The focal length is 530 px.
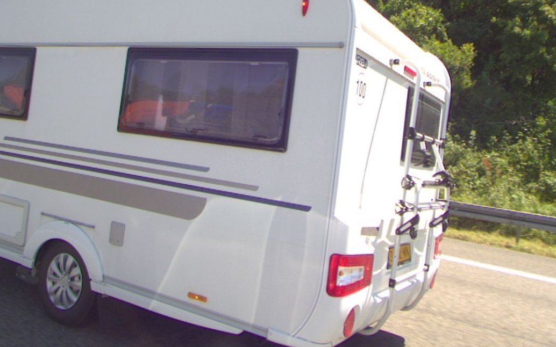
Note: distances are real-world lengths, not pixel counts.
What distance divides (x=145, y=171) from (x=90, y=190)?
0.54 meters

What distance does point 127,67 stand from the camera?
363 cm

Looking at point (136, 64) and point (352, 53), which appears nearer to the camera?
point (352, 53)

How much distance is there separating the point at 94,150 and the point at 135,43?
792mm

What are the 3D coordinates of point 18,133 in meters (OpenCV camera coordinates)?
(-2.07, -0.31, 4.20)

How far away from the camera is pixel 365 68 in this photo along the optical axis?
2.83 meters

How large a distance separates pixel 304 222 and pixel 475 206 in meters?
0.89

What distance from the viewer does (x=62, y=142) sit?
3.95 meters

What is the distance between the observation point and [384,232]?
2657 mm

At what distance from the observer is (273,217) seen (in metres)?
2.99

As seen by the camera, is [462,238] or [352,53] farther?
[352,53]

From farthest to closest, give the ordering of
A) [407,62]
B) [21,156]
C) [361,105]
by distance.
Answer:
1. [21,156]
2. [361,105]
3. [407,62]

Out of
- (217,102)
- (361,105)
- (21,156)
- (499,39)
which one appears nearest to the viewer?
(499,39)

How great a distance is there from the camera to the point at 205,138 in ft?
10.8

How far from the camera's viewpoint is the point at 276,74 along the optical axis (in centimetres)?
313

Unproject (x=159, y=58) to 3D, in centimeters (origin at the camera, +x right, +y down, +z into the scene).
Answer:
(-79, -74, 350)

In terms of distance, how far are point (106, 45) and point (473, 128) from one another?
8.52 ft

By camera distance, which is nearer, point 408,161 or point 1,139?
point 408,161

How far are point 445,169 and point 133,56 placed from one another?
223 cm

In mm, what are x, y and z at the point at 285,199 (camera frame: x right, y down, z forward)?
(40, 131, 2905)

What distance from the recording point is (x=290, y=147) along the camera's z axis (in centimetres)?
308

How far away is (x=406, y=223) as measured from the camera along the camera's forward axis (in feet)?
8.57

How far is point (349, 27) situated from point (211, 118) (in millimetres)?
1009
